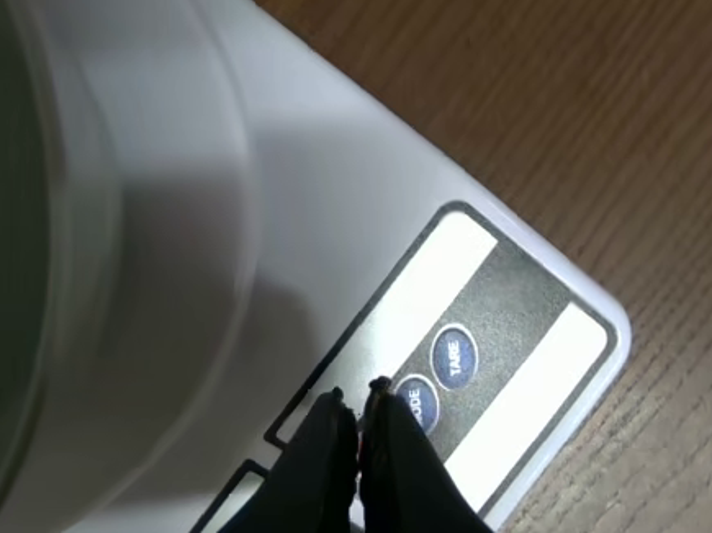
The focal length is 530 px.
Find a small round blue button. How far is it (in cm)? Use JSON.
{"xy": [452, 355], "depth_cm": 12.1}
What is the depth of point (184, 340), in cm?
11.1
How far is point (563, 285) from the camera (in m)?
0.123
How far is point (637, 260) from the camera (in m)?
0.143
